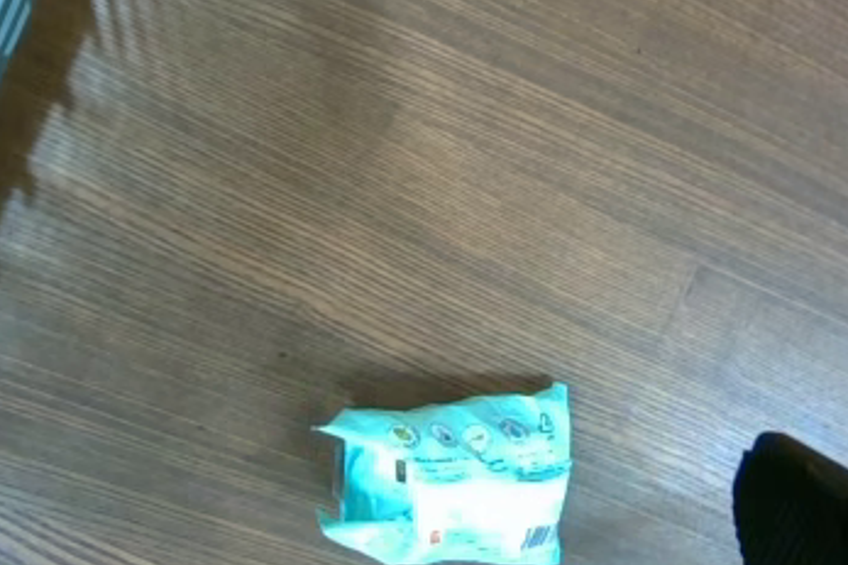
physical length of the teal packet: 10 cm
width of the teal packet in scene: 6 cm
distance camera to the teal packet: 32 cm
